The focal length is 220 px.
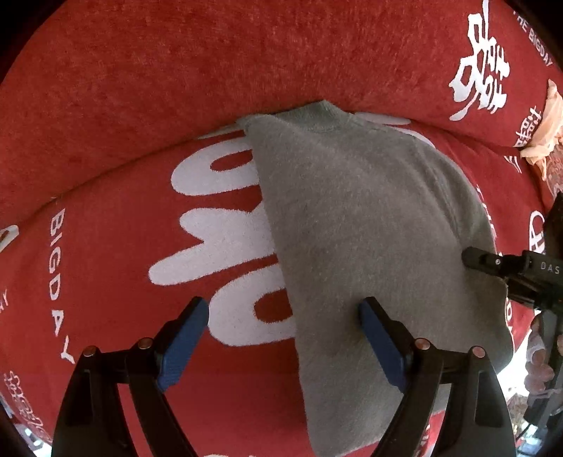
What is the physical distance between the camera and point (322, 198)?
0.137 meters

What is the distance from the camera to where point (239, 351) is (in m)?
0.149

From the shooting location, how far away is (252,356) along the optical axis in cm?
14.8

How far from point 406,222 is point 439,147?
8.45 inches

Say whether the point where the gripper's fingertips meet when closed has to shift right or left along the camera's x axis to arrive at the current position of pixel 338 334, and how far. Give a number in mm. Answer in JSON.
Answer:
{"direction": "right", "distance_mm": 32}

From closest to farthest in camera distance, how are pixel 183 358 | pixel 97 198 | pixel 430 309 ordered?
pixel 183 358 → pixel 430 309 → pixel 97 198

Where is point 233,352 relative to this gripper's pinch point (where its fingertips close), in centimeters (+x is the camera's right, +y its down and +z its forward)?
(-3.7, 5.1, 1.7)

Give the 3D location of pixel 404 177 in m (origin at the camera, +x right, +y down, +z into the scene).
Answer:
(0.099, -0.051, 0.151)

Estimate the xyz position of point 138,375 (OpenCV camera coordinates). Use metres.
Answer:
(-0.051, 0.048, 0.053)

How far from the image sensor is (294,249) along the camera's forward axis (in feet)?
0.448

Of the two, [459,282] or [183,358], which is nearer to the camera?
[183,358]

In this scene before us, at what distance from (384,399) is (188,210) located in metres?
0.210

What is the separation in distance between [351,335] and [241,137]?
20.2cm

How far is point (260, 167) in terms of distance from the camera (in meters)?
0.158

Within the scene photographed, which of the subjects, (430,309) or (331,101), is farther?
(331,101)

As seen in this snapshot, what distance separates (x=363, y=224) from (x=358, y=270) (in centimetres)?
3.0

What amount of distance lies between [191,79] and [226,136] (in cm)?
8.5

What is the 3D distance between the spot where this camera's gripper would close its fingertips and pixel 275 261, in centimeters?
4.4

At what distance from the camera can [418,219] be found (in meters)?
0.137

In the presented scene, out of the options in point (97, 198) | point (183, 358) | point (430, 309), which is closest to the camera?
point (183, 358)

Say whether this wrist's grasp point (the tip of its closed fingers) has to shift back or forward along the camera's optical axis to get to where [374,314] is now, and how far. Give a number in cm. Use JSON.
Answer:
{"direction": "back", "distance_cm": 4.0}

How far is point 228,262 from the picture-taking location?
0.550 feet

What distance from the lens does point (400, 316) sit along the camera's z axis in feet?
0.376

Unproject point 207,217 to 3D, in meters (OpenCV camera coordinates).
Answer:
(-0.064, -0.020, 0.176)

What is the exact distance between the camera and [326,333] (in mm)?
116

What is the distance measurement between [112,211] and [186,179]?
0.091 m

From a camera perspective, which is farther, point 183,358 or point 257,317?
point 257,317
